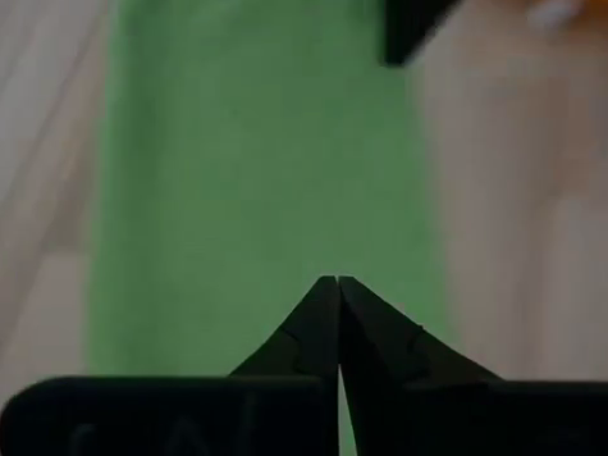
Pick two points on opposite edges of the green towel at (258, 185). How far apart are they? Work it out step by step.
Actual size ≈ 18.5 cm
Edge pixels: (99, 185), (425, 185)
Size in the image = 425 - 99 = 326 px
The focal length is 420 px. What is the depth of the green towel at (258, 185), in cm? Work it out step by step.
Distance = focal length · actual size / size in the image = 420 · 18.5 / 326 = 23.8 cm
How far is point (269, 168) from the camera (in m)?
0.238
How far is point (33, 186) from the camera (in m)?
0.227
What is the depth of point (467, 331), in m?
0.222
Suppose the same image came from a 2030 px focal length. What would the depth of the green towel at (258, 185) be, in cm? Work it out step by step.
Distance = focal length · actual size / size in the image = 2030 · 18.5 / 326 = 115.2 cm
